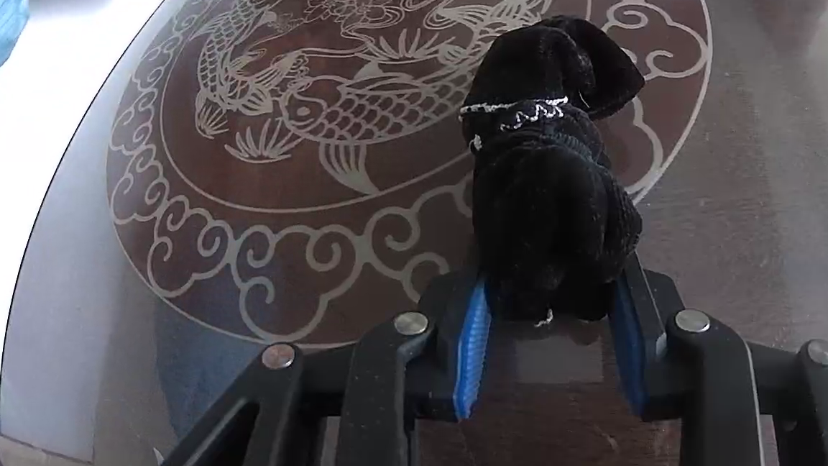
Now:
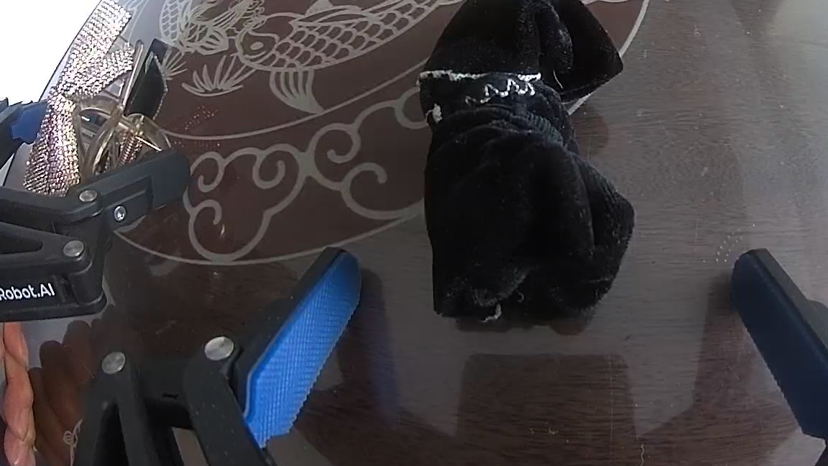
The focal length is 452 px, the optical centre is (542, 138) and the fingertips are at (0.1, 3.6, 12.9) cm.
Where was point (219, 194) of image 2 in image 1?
[271, 272]
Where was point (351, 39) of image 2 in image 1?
[404, 112]
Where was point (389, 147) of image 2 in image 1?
[449, 236]
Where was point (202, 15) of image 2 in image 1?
[242, 69]
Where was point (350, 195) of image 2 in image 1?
[411, 286]
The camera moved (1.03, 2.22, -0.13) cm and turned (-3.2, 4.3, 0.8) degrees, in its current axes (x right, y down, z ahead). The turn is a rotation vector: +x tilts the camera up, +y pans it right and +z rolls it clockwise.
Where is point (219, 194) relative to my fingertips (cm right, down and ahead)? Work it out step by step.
In image 1: (271, 272)
Lens distortion: too large to triangulate
Depth by eye ~ 13.3 cm
Right of the camera ~ -11.8 cm
Down from the camera ~ 2.0 cm
Offset = (right, down, depth) - fingertips = (-11.8, 2.0, 13.3) - (0.1, 3.6, 12.9) = (-11.9, -1.6, 0.4) cm
If I closed now, would that point be between the fingertips? no
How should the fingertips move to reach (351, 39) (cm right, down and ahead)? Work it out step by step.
In image 1: (404, 112)
Lens distortion: too large to triangulate
Depth by eye ~ 17.4 cm
Right of the camera ~ -8.0 cm
Down from the camera ~ -4.2 cm
Offset = (right, down, depth) - fingertips = (-8.0, -4.2, 17.4) - (0.1, 3.6, 12.9) = (-8.1, -7.8, 4.5) cm
If I closed now, would that point be between the fingertips? no
